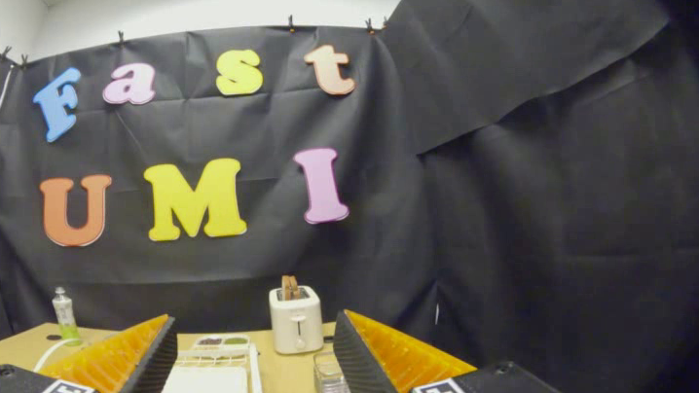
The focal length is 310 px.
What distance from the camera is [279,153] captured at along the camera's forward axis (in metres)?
1.125

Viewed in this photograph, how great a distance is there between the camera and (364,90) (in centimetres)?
126.4

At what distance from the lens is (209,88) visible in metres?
1.074

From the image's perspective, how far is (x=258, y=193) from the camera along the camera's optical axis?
1076mm

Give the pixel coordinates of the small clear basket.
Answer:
(330, 380)

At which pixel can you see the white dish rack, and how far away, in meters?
(211, 390), 0.443 meters

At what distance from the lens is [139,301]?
2.809 ft

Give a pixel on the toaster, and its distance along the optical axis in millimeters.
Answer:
(296, 320), 706 millimeters

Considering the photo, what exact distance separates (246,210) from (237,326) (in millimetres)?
478

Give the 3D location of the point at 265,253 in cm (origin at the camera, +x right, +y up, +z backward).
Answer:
(-28.3, -22.7, -103.9)

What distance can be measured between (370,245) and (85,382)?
1.145 meters

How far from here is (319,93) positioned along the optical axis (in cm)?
121.5

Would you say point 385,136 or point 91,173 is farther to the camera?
point 385,136

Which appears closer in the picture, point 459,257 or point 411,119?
point 459,257

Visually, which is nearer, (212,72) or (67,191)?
(67,191)

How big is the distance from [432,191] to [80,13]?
238.3 centimetres

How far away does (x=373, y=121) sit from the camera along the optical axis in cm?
126.7

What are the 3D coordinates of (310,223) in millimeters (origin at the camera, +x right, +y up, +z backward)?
(-139, -109, -1114)

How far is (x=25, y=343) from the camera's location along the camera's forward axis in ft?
1.380

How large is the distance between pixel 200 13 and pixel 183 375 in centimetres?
184.4
